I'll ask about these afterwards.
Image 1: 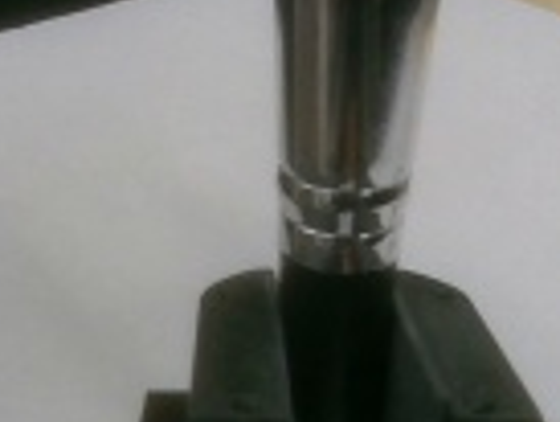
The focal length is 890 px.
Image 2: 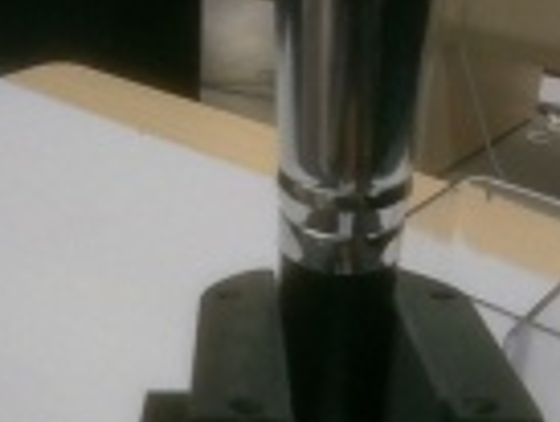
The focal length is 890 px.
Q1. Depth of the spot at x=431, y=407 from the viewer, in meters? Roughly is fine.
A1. Around 0.08 metres.

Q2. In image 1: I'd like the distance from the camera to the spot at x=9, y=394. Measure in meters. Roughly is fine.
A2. Around 0.27 metres.

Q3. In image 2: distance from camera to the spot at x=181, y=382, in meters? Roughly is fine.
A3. Around 0.33 metres.

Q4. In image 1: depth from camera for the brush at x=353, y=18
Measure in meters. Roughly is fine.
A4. Around 0.06 metres.

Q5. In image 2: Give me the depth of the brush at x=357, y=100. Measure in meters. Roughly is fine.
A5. Around 0.06 metres.

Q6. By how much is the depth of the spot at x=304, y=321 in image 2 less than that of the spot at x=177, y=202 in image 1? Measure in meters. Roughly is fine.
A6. 0.27 metres.

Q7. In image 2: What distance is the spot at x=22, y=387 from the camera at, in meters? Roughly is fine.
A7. Around 0.32 metres.

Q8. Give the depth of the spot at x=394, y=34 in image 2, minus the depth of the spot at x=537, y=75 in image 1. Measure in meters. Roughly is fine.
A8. -0.38 metres.

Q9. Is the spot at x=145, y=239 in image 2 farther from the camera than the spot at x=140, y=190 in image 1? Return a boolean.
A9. True

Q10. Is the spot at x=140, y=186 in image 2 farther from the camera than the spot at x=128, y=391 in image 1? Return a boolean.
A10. True

